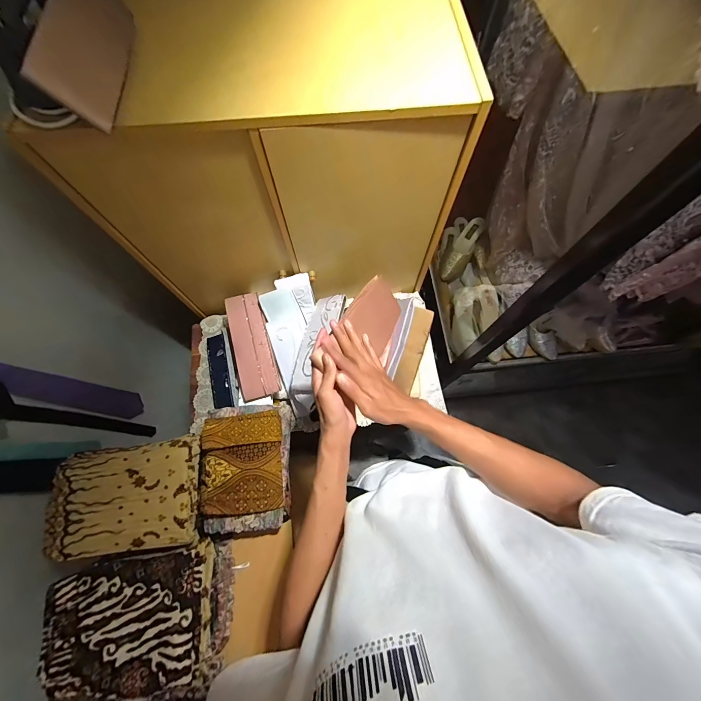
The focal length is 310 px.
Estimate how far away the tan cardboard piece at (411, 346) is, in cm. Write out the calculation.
Opposite edges: (426, 309), (400, 391)
True span ≈ 25.2 cm
Apparent span = sqrt((426 - 400)^2 + (391 - 309)^2) = 86 px
Distance from the camera = focal length * true span / apparent span = 310 * 25.2 / 86 = 90.8 cm
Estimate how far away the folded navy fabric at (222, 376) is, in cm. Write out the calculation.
Opposite edges: (213, 336), (224, 407)
True span ≈ 21.2 cm
Apparent span = sqrt((224 - 213)^2 + (407 - 336)^2) = 72 px
Distance from the camera = focal length * true span / apparent span = 310 * 21.2 / 72 = 91.3 cm
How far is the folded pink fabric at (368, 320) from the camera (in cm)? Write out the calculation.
Opposite edges: (376, 276), (380, 358)
True span ≈ 15.9 cm
Apparent span = sqrt((380 - 376)^2 + (358 - 276)^2) = 82 px
Distance from the camera = focal length * true span / apparent span = 310 * 15.9 / 82 = 60.1 cm
